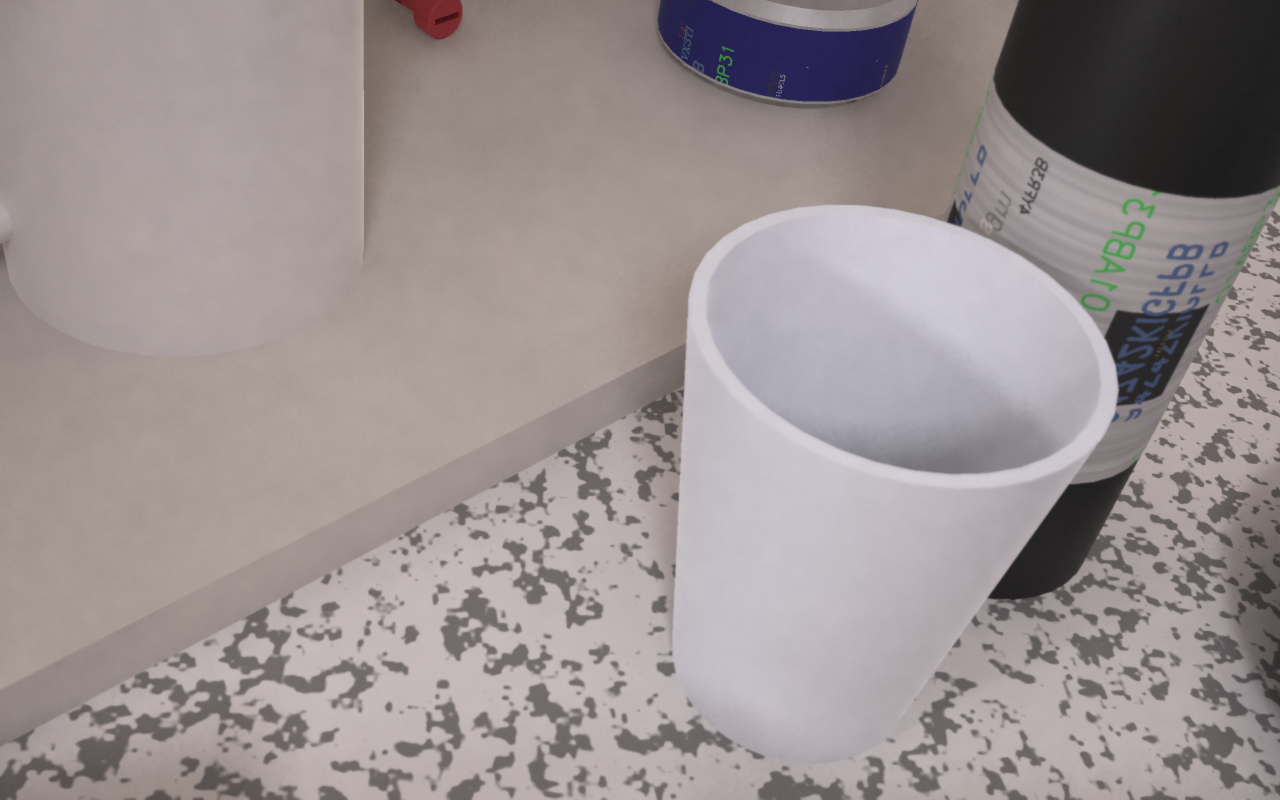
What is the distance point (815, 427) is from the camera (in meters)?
0.296

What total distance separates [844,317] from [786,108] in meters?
0.188

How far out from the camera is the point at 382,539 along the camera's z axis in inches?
12.27

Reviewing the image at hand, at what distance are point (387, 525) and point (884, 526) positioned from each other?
0.131 m

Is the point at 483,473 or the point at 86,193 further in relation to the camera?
the point at 483,473

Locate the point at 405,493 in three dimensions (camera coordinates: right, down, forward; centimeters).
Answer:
(-5.3, 2.1, 30.7)

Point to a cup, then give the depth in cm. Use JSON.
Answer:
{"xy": [832, 534], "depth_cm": 22.6}

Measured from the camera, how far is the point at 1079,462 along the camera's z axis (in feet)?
0.736

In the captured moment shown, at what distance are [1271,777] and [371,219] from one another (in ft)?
0.854

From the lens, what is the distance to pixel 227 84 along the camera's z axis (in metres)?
0.283

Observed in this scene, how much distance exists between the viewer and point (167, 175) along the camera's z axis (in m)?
0.292

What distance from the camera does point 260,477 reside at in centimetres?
30.1

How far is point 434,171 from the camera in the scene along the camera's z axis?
1.302 ft

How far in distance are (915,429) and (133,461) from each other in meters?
0.169

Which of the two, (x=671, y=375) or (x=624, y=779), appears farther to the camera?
(x=671, y=375)

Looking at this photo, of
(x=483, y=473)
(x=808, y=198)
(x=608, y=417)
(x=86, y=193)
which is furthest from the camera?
(x=808, y=198)

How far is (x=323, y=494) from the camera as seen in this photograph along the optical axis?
0.984 ft

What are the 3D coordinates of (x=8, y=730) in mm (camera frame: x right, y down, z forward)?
(-121, 63, 262)
